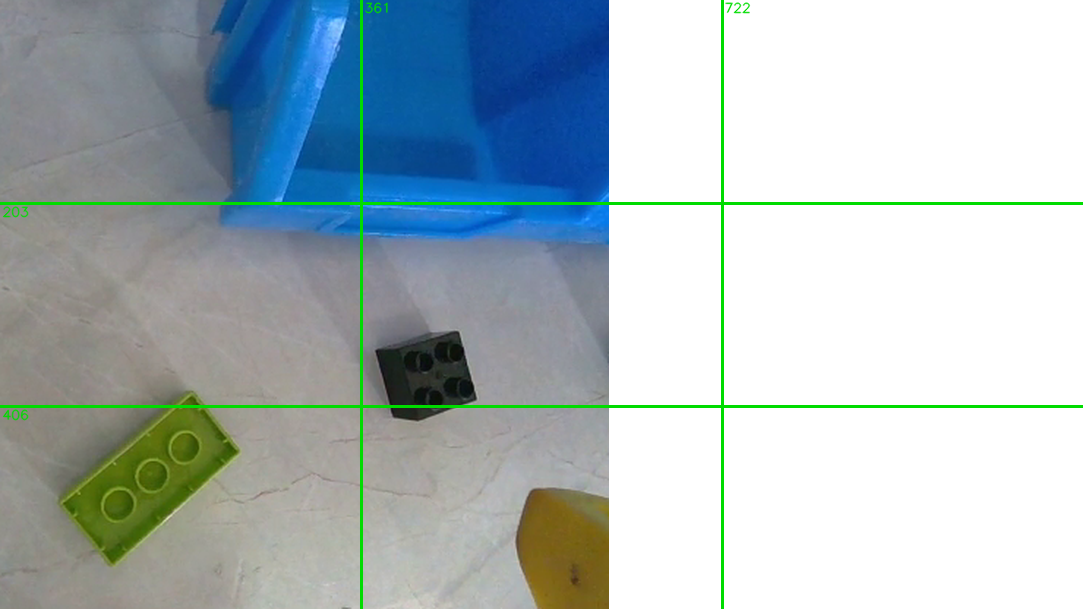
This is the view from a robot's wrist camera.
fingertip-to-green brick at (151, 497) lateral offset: 2.8 centimeters left.
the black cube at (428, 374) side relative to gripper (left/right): Right.
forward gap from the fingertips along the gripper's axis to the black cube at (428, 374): 14.0 centimeters.
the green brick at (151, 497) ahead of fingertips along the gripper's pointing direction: 9.5 centimeters.
